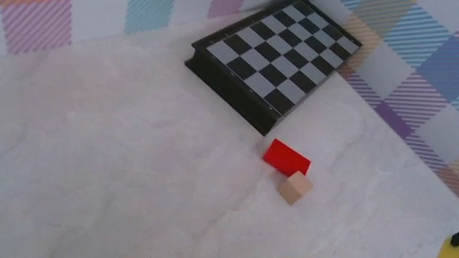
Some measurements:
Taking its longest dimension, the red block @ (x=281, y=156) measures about 0.064 metres.
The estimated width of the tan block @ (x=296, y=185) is 0.039 metres.
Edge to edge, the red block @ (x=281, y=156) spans 0.036 metres.
